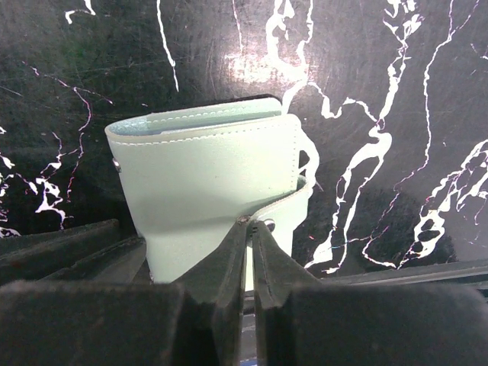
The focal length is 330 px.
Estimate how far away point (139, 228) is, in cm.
15.8
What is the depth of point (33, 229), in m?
0.159
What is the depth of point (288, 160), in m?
0.152
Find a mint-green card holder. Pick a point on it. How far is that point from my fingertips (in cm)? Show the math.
Where the fingertips would meet: at (248, 228), depth ≈ 14.9 cm
Mint-green card holder: at (203, 174), depth ≈ 14.4 cm
Ahead = object depth - fingertip depth = 14.4 - 14.9 = -0.5 cm
Right of the fingertips ≈ -2.0 cm
Down from the fingertips ≈ -2.4 cm
Distance = √(ahead² + right² + down²) = √((-0.5)² + (-2.0)² + (-2.4)²) = 3.2 cm
